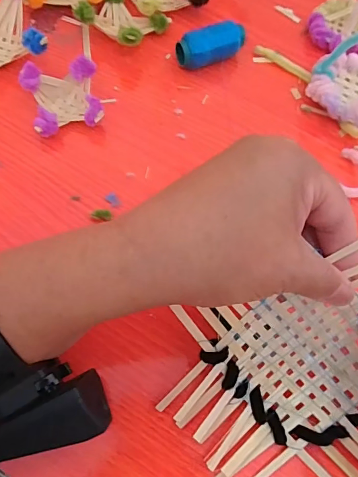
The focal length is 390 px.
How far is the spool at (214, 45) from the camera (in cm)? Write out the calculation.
Endpoints: (175, 56), (245, 34)
Physical size ≈ 6.0 cm
Size in the image = √((245 − 175)² + (56 − 34)²) = 73 px
Depth = focal length × physical size / size in the image = 390 × 6.0 / 73 = 32.1 cm
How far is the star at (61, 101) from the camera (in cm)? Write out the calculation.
Endpoints: (30, 61), (45, 137)
Physical size ≈ 6.0 cm
Size in the image = √((45 − 30)² + (137 − 61)²) = 77 px
Depth = focal length × physical size / size in the image = 390 × 6.0 / 77 = 30.4 cm
